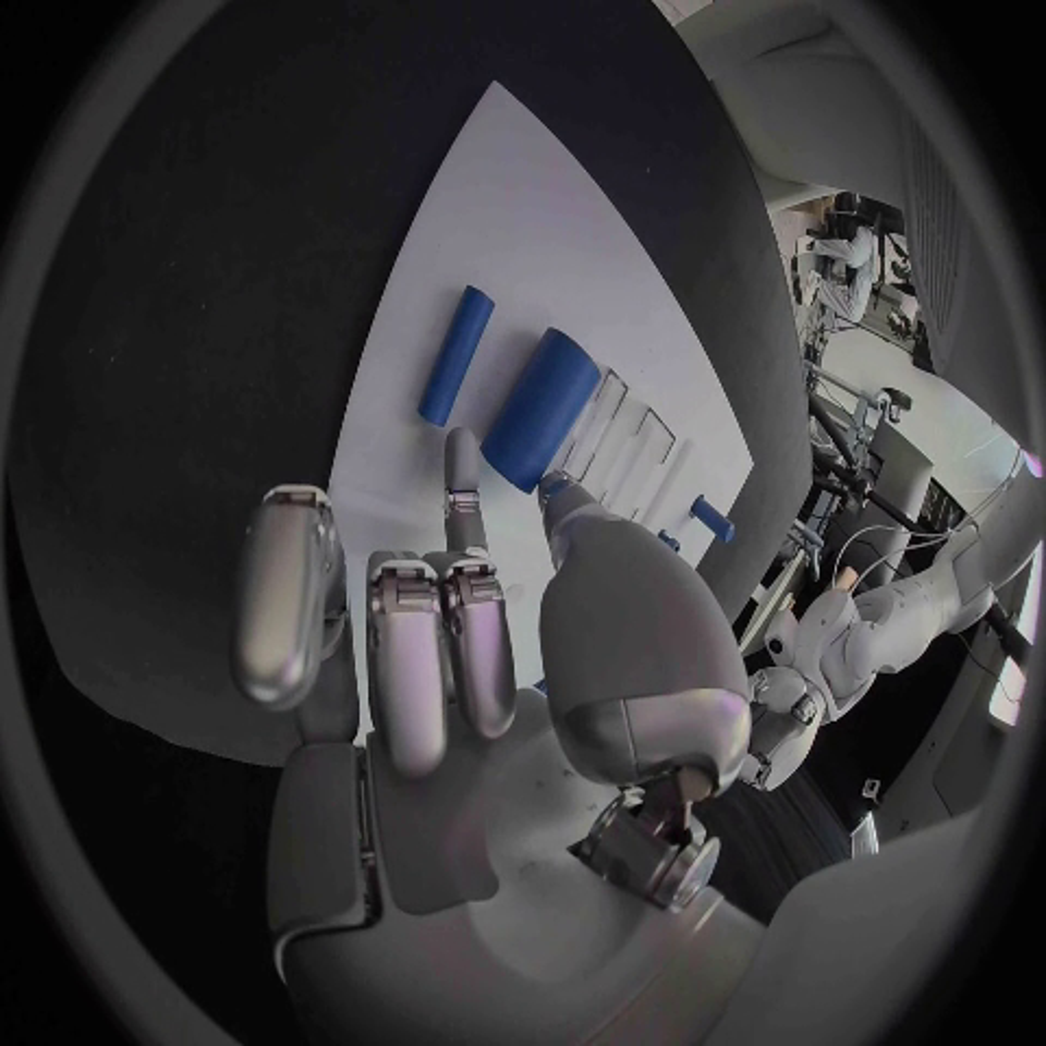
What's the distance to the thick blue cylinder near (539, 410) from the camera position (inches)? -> Maybe 5.0 inches.
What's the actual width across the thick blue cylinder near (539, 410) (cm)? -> 3.1 centimetres wide.
